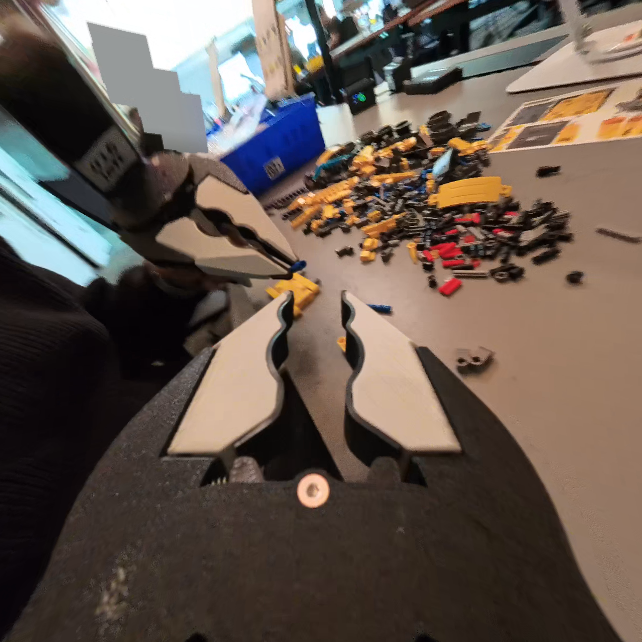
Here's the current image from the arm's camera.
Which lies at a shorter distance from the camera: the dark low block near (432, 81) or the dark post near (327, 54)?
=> the dark low block
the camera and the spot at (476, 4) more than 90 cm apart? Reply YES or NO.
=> YES
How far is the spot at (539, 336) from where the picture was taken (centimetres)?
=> about 15.9 cm
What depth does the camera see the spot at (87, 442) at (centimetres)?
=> about 20.0 cm
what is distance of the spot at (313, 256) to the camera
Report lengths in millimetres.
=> about 333 mm
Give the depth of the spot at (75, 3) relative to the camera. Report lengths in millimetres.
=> about 3981 mm
